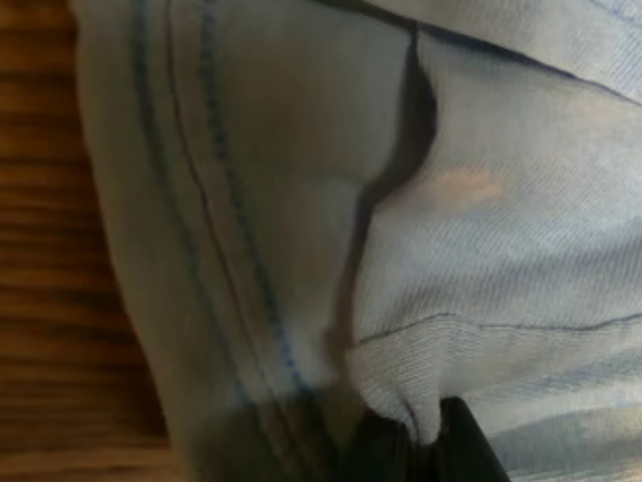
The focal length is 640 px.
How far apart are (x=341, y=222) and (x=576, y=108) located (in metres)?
0.04

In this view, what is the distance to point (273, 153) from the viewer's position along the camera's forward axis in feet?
0.31

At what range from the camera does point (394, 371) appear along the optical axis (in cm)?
9.8

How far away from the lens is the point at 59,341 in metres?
0.10

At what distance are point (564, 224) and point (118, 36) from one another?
0.226 ft

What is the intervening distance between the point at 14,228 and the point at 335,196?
45 mm

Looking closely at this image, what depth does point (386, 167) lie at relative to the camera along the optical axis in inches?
3.68

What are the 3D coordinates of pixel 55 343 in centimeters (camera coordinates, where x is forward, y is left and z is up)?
(10.3, 3.8, -1.5)

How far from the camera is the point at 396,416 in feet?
0.28

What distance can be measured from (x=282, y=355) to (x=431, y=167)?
3.6cm

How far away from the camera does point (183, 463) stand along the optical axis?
104 mm

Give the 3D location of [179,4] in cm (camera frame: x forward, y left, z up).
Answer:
(8.7, 1.9, 3.2)

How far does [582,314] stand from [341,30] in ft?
0.19

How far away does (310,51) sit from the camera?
0.295 feet

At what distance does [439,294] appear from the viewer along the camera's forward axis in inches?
3.77

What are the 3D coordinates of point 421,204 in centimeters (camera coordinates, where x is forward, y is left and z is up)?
(9.3, -1.5, 0.5)

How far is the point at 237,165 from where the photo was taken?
9.4cm
